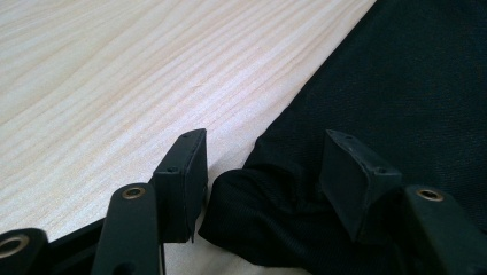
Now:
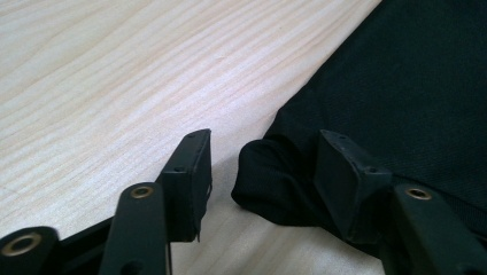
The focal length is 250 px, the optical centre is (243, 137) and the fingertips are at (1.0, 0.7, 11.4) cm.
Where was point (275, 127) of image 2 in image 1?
[255, 157]
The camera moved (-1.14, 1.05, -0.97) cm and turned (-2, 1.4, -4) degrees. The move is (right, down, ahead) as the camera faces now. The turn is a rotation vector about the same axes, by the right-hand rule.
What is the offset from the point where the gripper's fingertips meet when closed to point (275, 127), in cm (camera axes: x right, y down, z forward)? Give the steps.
In image 1: (255, 157)
Lens distortion: small
Corrected for the turn = (255, 157) rotated by (2, -1.4, 4) degrees = (248, 149)
Shift in x = 248 - 275 = -27 px
Pixels from centre = 248 - 243 = 5 px
Depth = (focal length * move right - pixels from centre * move ahead) / shift = (250 * (-1.14) - 5 * (-0.97)) / (-27) = (-285 - (-4.85)) / (-27) = -280.15 / (-27) = 10.4 cm
Right of the camera = (x - centre x) * depth / focal length = (275 - 243) * 10.4 / 250 = 1.3 cm
Down from the camera = (y - centre y) * depth / focal length = (127 - 137) * 10.4 / 250 = -0.4 cm
Offset = (right, down, depth) - fingertips = (1.3, -0.4, 10.4) - (1.0, 0.7, 11.4) = (0.3, -1.1, -1.0) cm
Between the fingers? maybe
